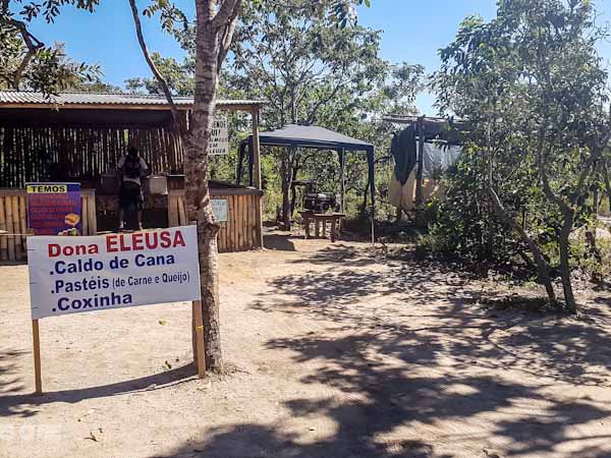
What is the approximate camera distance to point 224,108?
448 inches

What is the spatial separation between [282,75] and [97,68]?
1324 centimetres

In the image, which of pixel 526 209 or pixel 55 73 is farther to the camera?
pixel 526 209

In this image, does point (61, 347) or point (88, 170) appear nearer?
point (61, 347)

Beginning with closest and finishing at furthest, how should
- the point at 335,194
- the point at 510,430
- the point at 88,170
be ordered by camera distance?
the point at 510,430 → the point at 88,170 → the point at 335,194

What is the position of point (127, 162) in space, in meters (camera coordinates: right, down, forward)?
(-3.38, -1.27, 11.11)

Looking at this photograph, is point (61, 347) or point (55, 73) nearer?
point (61, 347)

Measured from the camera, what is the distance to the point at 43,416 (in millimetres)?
3961

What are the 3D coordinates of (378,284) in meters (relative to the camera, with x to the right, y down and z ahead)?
(1.13, 0.86, 9.00)

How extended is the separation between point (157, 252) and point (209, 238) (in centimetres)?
44

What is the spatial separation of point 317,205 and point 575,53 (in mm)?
8849

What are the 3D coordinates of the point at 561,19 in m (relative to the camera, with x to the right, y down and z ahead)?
(2.95, -2.41, 6.63)

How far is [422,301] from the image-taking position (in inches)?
312

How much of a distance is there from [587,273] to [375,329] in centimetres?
501

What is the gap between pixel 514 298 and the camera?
7816 mm

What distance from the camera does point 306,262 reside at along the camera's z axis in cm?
1089

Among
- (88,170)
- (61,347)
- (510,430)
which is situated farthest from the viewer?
(88,170)

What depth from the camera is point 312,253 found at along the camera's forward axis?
11.9 meters

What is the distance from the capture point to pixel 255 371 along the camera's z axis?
16.3 feet

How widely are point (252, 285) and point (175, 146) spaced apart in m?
8.05

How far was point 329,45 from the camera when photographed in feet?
62.0

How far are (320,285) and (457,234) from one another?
120 inches

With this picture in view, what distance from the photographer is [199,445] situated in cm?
361
